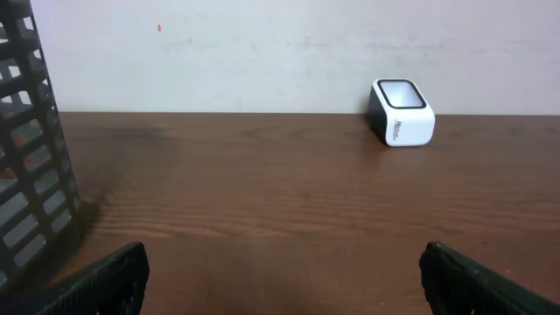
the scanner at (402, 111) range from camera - 47.9 centimeters
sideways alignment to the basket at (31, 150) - left by 20.9 centimeters
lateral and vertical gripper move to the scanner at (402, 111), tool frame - right by 20.3 centimeters / down by 6.8 centimeters
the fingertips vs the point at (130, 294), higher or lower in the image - higher
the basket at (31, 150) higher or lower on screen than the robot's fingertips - higher
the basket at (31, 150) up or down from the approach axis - down
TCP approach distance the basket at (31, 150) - 14.3 centimeters
